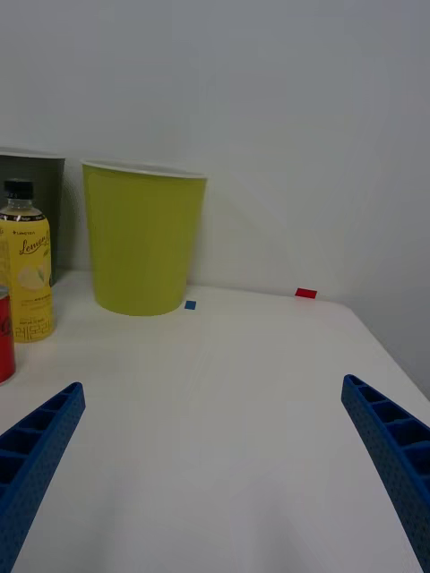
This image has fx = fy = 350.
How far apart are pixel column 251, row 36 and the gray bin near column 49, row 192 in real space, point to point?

Going straight from pixel column 251, row 36 to the gray bin near column 49, row 192 covers 16.0 inches.

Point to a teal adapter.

No teal adapter in view, so I can't say.

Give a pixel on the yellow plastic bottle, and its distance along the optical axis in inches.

column 25, row 264, 16.6 inches

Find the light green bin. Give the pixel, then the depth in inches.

column 144, row 235, 20.5 inches

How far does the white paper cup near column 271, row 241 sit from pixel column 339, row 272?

There isn't a white paper cup in this view.

